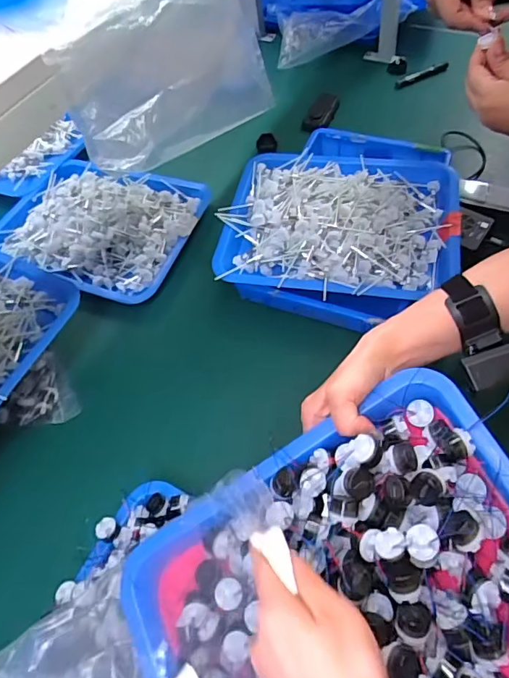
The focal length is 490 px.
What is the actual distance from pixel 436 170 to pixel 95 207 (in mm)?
535

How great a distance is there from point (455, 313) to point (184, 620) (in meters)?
0.331

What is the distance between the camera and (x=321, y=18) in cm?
100.1

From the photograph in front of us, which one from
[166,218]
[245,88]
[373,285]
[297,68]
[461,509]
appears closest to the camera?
[461,509]

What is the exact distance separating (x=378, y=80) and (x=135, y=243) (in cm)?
65.0

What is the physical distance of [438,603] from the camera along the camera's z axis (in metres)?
0.347

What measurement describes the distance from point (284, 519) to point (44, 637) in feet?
0.745

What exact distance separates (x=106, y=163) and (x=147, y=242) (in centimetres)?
36.9

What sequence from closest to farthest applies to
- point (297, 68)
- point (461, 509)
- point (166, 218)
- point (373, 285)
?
point (461, 509)
point (373, 285)
point (166, 218)
point (297, 68)

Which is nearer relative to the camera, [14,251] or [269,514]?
[269,514]

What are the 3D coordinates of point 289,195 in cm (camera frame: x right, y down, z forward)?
(4.9, -20.2, 66.4)

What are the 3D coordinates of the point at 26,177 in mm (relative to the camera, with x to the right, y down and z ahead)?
(-419, -301, 909)

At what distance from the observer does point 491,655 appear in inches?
12.88

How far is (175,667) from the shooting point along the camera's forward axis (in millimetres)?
391

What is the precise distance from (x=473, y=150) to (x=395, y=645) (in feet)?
2.676

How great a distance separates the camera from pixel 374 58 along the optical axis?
3.425 feet

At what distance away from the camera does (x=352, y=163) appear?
731mm

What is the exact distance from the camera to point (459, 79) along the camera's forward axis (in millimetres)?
1005

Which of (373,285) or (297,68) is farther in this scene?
(297,68)

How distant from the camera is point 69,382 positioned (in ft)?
2.293

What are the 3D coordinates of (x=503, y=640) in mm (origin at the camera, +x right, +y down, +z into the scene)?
(164, 196, 330)

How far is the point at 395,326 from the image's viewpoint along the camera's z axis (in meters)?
0.417

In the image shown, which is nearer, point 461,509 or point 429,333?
point 461,509
